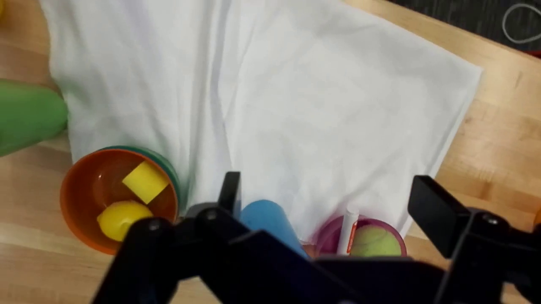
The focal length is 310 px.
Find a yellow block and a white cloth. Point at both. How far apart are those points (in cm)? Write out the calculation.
Yellow block: pixel (146, 182), depth: about 32.1 cm
White cloth: pixel (351, 110), depth: about 40.7 cm
Difference in the image plane: about 25.0 cm
Depth difference = 40.7 - 32.1 = 8.6 cm
Distance = sqrt(difference in the image plane^2 + depth difference^2) = sqrt(25.0^2 + 8.6^2) = 26.4 cm
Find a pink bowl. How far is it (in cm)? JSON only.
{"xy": [329, 240], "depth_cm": 42.1}
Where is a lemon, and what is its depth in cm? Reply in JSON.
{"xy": [120, 220], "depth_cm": 32.2}
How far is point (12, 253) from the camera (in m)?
0.383
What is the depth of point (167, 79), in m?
0.361
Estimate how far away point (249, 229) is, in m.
0.103
